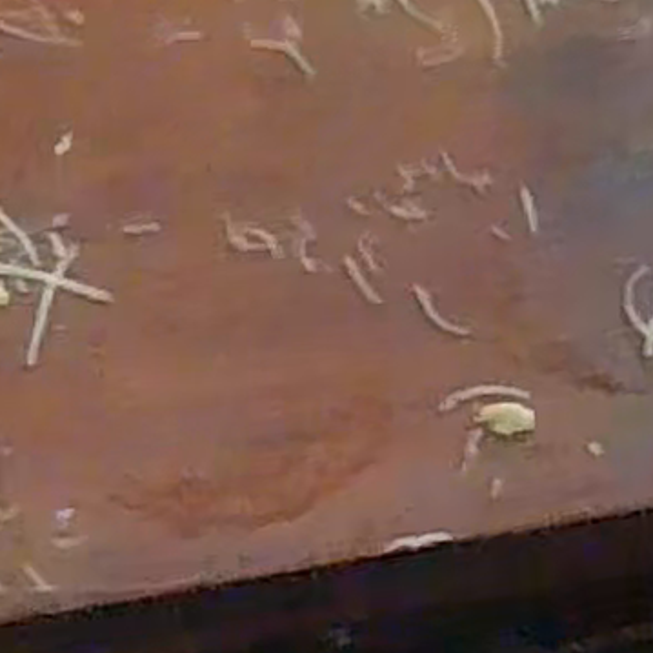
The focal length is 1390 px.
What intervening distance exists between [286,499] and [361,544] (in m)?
0.018

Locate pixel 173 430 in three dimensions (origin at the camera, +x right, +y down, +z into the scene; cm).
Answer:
(-3.1, 2.1, 28.7)

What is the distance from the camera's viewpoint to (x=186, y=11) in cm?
39.8

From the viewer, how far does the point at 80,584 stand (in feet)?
0.856

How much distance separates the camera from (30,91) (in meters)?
0.368

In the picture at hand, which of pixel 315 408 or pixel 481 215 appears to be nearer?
pixel 315 408

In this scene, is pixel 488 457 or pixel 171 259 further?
pixel 171 259

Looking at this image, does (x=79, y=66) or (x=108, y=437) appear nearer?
(x=108, y=437)

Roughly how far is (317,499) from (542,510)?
45 millimetres

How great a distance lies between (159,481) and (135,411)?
0.064ft

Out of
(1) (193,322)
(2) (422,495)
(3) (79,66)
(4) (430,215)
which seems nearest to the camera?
(2) (422,495)

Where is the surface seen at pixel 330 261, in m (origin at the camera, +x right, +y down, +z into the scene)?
(0.001, -0.015, 0.328)

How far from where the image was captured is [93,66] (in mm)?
377

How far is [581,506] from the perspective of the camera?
27.9cm

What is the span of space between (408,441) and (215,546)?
0.047 metres

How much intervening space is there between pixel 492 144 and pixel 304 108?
5.1 centimetres

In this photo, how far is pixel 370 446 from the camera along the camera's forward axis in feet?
0.933

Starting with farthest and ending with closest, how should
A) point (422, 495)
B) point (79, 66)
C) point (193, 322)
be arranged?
point (79, 66) > point (193, 322) > point (422, 495)

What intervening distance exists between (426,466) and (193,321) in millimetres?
65

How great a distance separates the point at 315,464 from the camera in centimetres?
28.0

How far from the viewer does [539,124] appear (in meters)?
0.369

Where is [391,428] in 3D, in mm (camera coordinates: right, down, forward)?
(14, 21, 289)

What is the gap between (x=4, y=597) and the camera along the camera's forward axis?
25.8 cm
